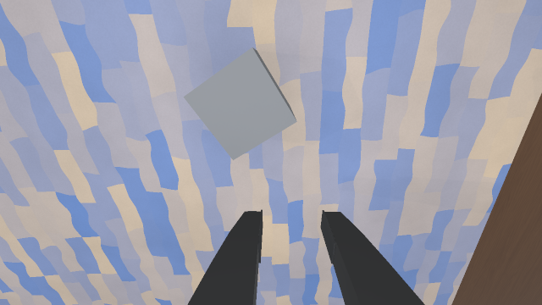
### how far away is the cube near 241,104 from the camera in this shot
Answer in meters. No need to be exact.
0.09 m or so.

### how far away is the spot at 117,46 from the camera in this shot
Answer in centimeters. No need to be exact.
I'd say 12 cm.

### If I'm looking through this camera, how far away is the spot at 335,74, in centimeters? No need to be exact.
12 cm from the camera.

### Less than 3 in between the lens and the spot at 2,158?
no

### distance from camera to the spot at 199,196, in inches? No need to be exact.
The camera is 6 in from the spot at 199,196.

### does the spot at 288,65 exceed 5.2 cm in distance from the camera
yes

